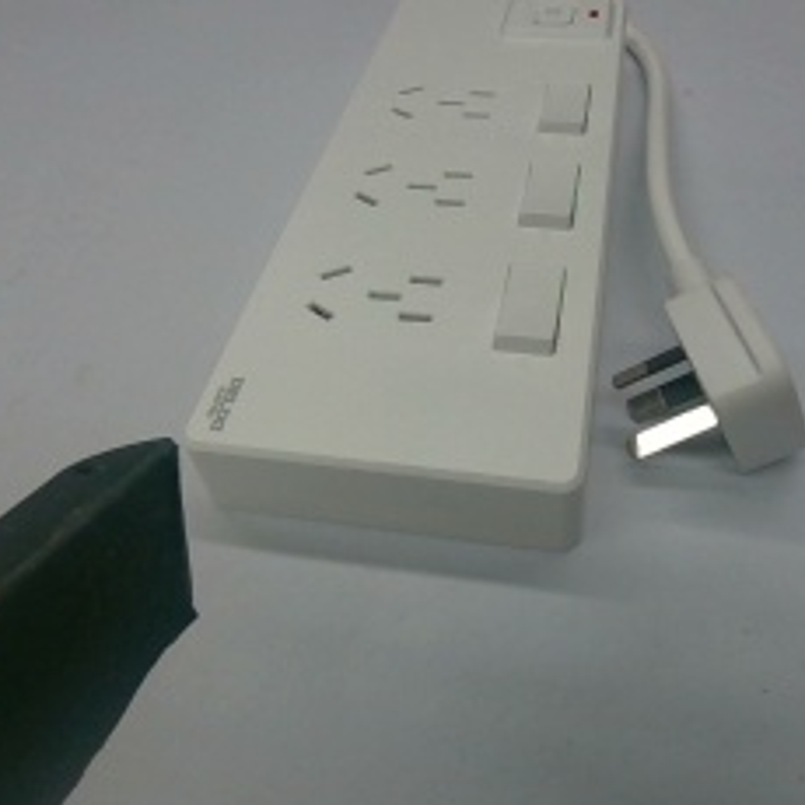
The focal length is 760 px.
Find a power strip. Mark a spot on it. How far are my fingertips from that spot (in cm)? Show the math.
Where the fingertips would meet: at (527, 477), depth ≈ 11.2 cm
Power strip: at (393, 411), depth ≈ 16.2 cm
Ahead = object depth − fingertip depth = 16.2 − 11.2 = 5.0 cm
Right of the fingertips ≈ -2.4 cm
Down from the fingertips ≈ -1.0 cm
Total distance = √(ahead² + right² + down²) = √(5.0² + (-2.4)² + (-1.0)²) = 5.6 cm
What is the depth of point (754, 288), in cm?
21.5
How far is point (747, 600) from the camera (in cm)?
15.8
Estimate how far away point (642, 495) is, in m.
0.175
